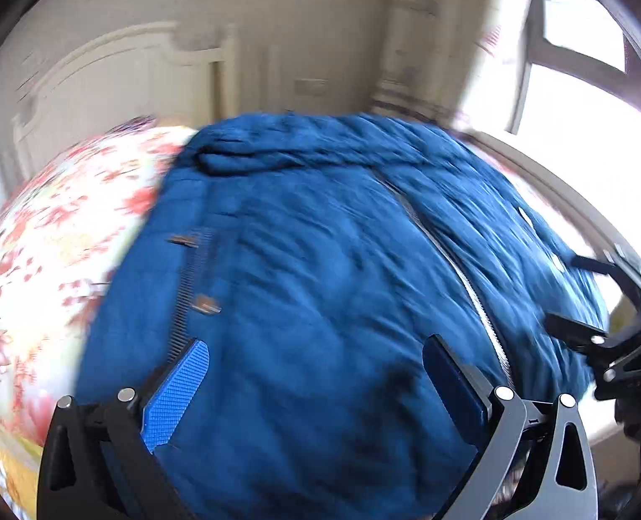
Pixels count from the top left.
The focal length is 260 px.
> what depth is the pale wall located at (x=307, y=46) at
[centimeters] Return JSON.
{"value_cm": 91.2}
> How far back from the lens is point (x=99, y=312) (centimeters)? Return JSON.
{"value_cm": 13.8}
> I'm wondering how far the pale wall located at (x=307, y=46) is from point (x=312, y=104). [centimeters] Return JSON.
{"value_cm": 32.0}
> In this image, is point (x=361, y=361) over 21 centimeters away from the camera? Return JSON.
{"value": false}
